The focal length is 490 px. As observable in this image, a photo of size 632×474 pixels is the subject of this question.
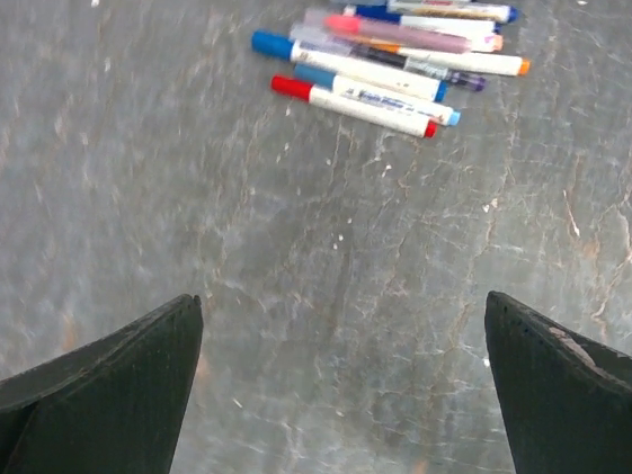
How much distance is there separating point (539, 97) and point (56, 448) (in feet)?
1.162

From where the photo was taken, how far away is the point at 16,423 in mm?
69

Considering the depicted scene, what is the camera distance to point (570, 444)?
0.089 meters

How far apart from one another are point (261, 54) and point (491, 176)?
0.191m

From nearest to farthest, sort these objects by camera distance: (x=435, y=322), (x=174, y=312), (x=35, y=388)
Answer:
1. (x=35, y=388)
2. (x=174, y=312)
3. (x=435, y=322)

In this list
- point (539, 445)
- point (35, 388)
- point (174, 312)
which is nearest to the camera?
point (35, 388)

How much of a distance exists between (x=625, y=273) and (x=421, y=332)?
14.6 cm

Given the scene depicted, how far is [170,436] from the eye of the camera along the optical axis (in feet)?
0.413

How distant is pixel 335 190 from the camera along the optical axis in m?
0.349

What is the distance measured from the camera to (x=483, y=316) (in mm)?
327

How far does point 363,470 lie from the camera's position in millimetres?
327

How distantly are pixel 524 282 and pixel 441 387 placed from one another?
0.093m

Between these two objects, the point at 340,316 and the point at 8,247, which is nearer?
the point at 340,316

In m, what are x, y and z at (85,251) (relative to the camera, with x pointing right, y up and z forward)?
(-0.169, -0.011, 0.368)

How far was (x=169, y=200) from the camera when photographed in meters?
0.364

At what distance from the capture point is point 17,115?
0.386m

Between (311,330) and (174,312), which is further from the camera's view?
(311,330)

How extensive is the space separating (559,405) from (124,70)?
14.95 inches

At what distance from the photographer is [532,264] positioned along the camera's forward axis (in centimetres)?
32.7

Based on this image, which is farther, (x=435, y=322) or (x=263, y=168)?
(x=263, y=168)

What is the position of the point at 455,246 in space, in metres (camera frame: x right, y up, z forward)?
(0.098, -0.006, 0.335)

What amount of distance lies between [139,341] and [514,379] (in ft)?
0.295

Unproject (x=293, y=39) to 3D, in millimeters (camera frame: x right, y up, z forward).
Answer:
(-15, 139, 347)
